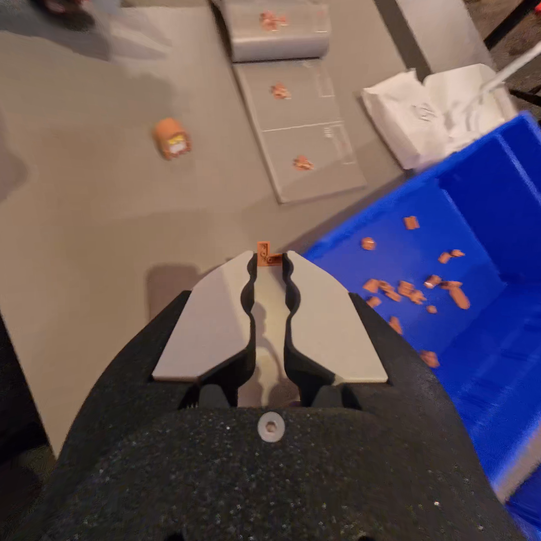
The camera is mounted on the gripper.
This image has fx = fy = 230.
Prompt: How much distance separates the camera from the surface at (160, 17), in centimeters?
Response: 27.1 centimeters

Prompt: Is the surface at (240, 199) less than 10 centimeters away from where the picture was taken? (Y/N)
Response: N

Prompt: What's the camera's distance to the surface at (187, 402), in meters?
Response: 0.060 meters

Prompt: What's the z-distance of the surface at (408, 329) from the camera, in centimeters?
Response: 27.9 centimeters

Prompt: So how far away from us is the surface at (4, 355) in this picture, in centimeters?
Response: 20.7 centimeters

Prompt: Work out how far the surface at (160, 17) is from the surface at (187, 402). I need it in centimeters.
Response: 41.3 centimeters

